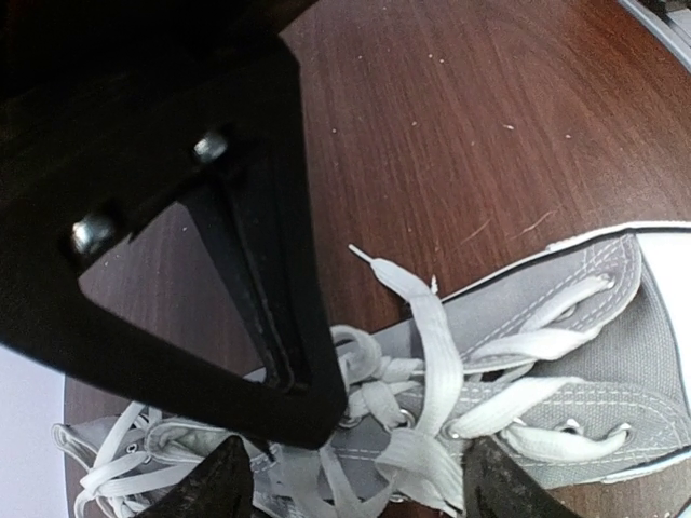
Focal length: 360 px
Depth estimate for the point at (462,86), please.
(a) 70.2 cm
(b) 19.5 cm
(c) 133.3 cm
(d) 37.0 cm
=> b
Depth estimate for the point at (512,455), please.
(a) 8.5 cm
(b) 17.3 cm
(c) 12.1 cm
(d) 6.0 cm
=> a
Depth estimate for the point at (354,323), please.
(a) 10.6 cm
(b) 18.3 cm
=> b
